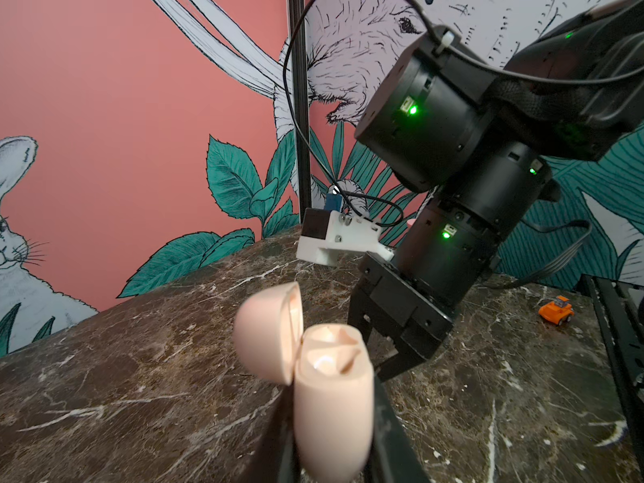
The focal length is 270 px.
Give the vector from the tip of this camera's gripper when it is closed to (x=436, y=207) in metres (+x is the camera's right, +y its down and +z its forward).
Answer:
(0.077, -0.070, 0.088)

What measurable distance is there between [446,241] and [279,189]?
718mm

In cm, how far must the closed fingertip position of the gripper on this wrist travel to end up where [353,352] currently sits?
2.8

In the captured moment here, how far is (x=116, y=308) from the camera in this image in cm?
50.4

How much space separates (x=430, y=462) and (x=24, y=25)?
73.3 cm

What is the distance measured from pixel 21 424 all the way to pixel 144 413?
0.13m

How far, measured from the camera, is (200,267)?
682 millimetres

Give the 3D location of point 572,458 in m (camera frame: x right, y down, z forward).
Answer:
(0.242, 0.195, 0.259)

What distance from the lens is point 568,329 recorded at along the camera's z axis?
0.41 metres

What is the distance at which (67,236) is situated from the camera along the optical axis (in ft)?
1.56

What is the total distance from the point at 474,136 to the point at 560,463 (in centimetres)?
30.7

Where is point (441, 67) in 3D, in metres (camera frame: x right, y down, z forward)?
(0.066, -0.089, 0.143)

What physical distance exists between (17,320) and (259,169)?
53.6 centimetres

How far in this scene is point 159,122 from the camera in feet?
1.81

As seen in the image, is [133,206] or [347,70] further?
[347,70]

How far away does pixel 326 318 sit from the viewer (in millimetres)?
459

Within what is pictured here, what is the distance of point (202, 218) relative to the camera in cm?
66.4

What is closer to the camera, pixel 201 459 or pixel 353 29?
pixel 201 459

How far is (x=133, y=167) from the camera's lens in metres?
0.53

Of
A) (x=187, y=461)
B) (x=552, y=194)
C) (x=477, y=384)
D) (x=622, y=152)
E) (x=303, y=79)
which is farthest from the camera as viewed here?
(x=303, y=79)

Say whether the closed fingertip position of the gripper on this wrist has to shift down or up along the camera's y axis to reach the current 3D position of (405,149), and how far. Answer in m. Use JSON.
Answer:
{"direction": "up", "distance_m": 0.099}

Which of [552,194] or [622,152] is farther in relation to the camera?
[622,152]

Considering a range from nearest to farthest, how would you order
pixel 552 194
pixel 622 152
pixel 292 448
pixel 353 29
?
pixel 292 448 → pixel 552 194 → pixel 622 152 → pixel 353 29

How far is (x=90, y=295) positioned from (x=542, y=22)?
0.94 m

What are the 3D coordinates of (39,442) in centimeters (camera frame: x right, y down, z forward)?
(-29.5, 19.6, 30.0)

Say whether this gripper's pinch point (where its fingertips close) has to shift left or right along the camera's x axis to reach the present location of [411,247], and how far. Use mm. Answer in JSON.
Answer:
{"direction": "right", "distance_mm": 60}

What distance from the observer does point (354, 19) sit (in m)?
0.66
